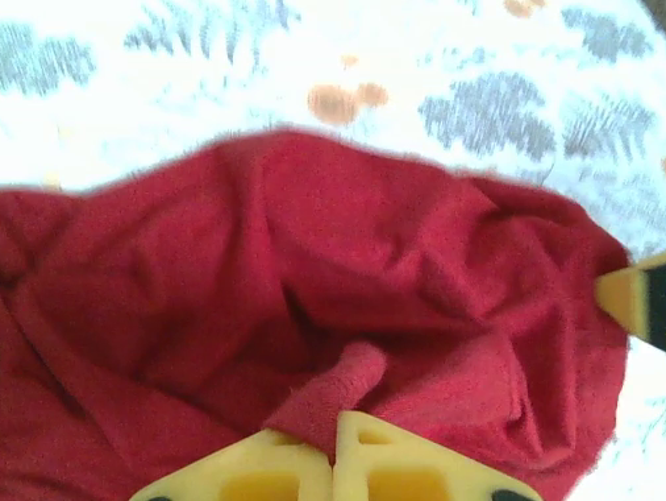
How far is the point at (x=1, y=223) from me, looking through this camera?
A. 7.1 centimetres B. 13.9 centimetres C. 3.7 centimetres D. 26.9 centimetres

D

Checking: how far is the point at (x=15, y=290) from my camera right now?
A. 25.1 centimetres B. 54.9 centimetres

A

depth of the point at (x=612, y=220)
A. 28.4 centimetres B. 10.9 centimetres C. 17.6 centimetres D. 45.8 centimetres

D

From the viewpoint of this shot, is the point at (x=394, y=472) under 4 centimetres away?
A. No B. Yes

A

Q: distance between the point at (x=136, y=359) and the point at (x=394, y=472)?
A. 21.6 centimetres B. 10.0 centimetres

A

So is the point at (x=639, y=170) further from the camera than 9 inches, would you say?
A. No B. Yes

B

